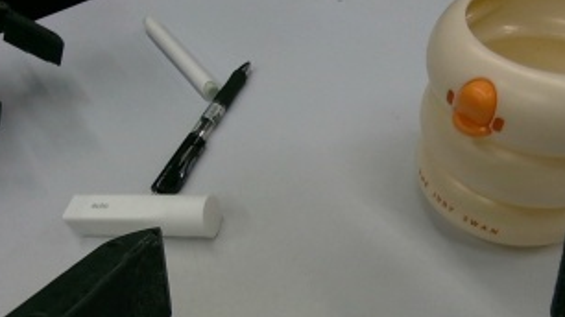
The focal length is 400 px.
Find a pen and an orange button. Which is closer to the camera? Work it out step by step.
Pen: at (168, 181), depth ~ 25.3 cm
Orange button: at (477, 98), depth ~ 14.6 cm
Depths: 14.6 < 25.3
Closer to the camera: orange button
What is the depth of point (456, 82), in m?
0.153
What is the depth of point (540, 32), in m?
0.196
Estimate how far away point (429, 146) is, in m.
0.193
